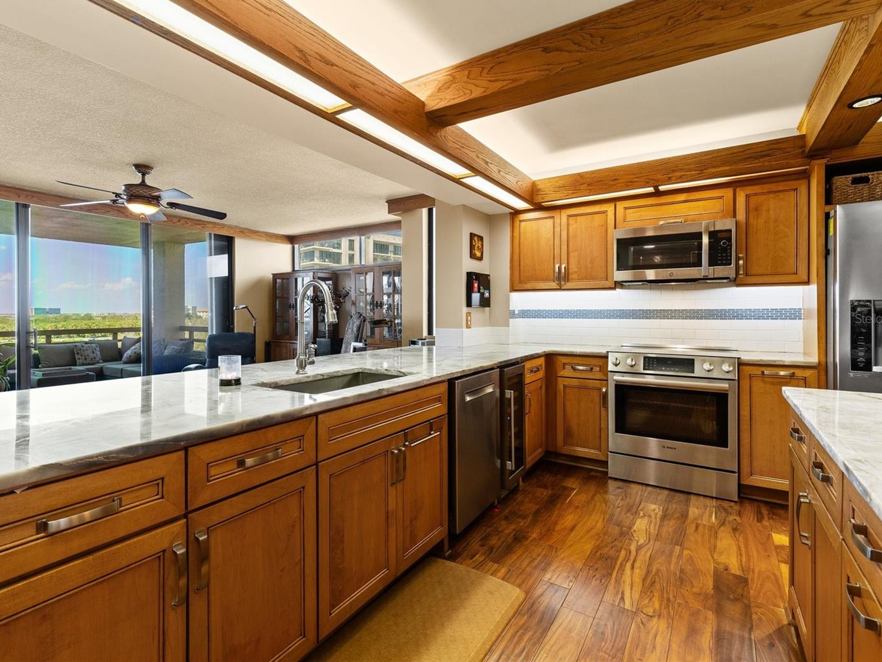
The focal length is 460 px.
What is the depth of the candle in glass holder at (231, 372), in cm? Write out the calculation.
Edge pixels: (229, 354), (229, 386)
Physical size ≈ 13.7 cm
Size in the image = 386 − 354 = 32 px
Depth = focal length × physical size / size in the image = 460 × 13.7 / 32 = 196.9 cm
